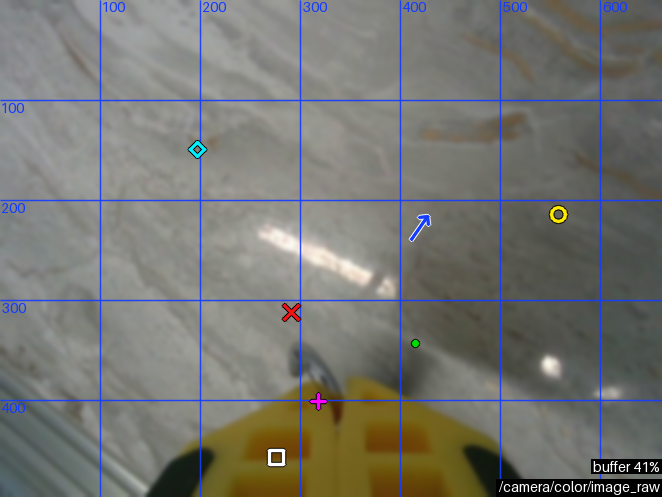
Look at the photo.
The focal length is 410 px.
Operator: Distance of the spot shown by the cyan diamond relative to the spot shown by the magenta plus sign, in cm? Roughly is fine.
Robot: Approximately 9 cm
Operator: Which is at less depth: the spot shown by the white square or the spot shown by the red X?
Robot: The spot shown by the white square
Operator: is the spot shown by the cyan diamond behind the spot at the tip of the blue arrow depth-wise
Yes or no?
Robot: Yes
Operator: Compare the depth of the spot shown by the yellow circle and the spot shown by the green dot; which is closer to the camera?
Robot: The spot shown by the yellow circle
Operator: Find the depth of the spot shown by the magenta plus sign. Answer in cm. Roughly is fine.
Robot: Approximately 8 cm
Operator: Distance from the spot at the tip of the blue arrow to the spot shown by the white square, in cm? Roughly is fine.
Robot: Approximately 6 cm
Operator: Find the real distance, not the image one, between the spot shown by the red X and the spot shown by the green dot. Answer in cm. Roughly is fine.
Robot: Approximately 4 cm
